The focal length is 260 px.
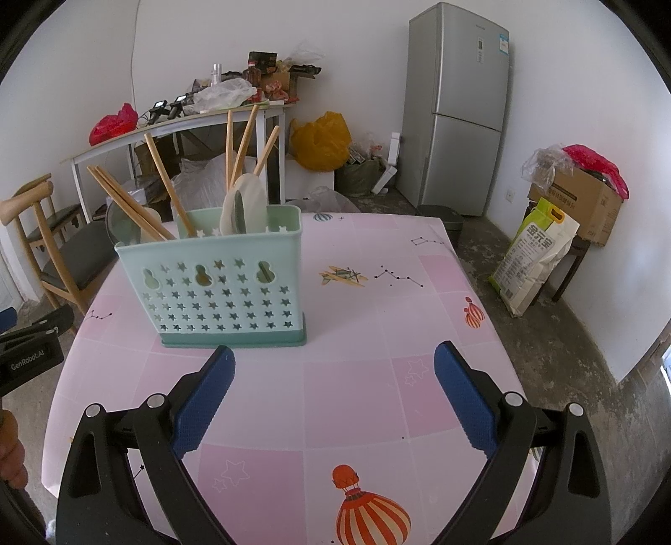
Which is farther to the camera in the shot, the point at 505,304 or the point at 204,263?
the point at 505,304

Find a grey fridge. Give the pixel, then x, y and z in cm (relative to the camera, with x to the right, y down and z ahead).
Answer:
[457, 105], at (82.2, -112.5, 126.8)

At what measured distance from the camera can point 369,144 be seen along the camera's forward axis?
191.8cm

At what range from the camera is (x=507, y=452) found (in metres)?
0.043

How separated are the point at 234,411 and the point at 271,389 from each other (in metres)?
0.045

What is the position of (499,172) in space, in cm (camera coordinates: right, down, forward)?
(132.0, -82.2, 160.3)

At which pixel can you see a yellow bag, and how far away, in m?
(321,141), 1.541 m

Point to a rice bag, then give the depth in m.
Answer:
[533, 256], 0.878 m

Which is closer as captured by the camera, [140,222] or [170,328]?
[140,222]

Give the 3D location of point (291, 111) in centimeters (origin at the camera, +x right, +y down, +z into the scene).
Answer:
(-32.5, -132.6, 174.8)

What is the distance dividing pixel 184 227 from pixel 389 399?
0.279 metres

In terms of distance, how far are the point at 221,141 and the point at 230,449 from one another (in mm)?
2038

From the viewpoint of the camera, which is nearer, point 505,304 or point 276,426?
point 276,426

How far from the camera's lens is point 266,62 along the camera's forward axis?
1.280m

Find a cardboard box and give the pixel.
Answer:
[583, 206]

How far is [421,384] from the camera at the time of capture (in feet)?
0.821

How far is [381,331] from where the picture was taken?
1.013ft

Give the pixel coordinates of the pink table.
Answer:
(369,377)

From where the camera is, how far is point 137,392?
0.682ft

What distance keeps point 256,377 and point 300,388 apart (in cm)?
5.0

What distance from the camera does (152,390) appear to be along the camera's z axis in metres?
0.215

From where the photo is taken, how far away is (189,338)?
10.36 inches

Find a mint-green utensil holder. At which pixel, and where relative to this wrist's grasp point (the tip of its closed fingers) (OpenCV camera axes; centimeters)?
(218, 285), offset (-10.6, -2.9, 9.4)
